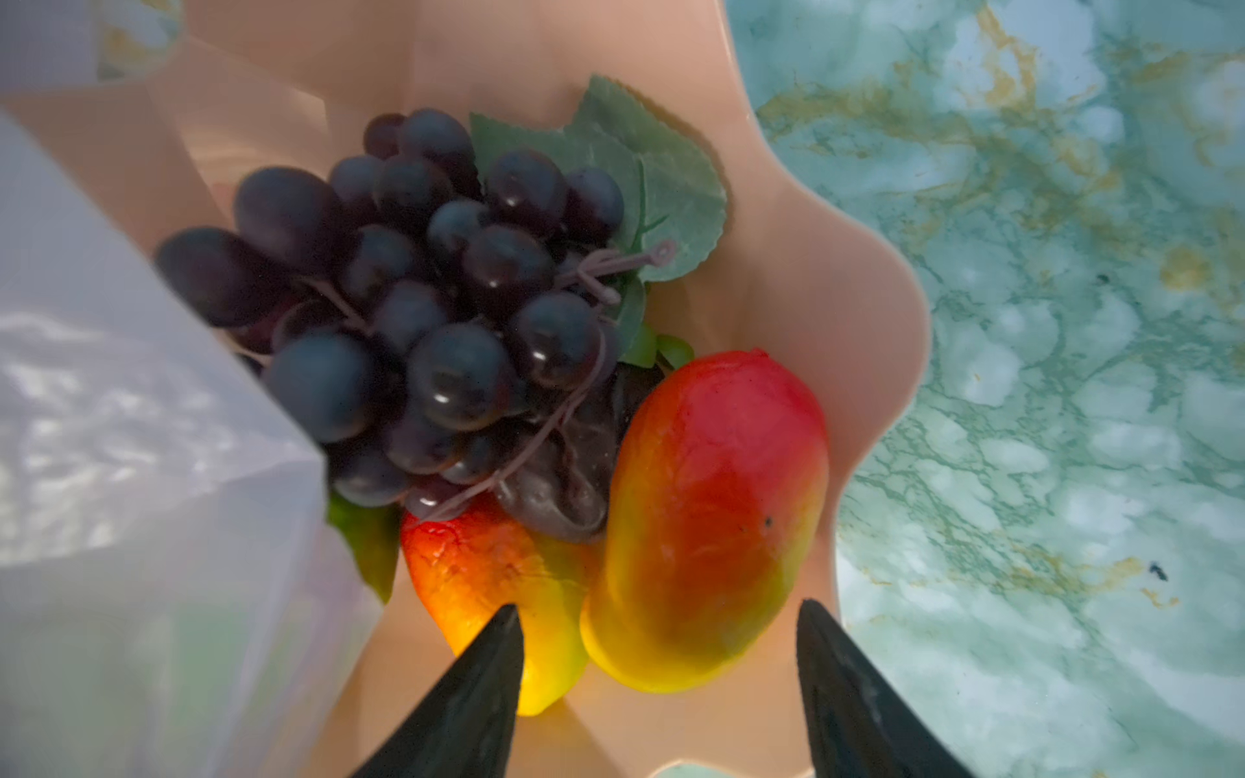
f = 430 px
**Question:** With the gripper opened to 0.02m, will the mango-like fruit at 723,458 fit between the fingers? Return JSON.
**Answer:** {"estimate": false}

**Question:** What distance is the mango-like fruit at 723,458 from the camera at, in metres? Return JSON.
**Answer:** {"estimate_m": 0.086}

